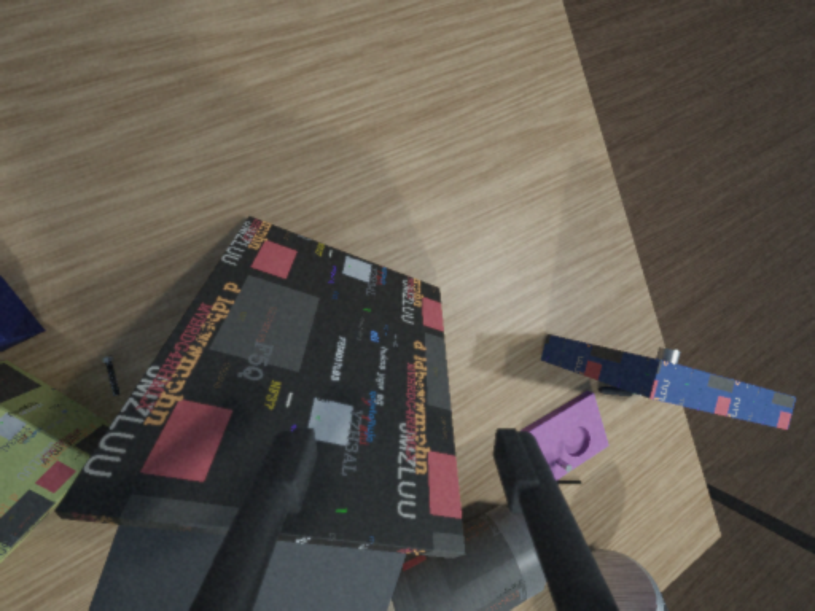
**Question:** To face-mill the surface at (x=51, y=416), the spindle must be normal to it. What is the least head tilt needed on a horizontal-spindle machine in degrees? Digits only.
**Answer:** 0

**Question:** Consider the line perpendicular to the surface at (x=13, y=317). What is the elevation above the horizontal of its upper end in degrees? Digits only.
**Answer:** 0

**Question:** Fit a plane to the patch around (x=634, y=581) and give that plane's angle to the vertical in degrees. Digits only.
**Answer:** 0

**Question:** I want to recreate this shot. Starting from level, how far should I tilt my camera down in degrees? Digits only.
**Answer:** 72

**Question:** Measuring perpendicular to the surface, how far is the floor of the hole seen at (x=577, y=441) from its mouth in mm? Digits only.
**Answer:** 7

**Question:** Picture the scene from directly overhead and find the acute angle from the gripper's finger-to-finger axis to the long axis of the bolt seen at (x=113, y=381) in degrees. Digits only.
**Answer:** 82

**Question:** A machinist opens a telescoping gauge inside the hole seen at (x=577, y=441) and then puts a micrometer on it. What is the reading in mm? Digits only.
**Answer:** 32

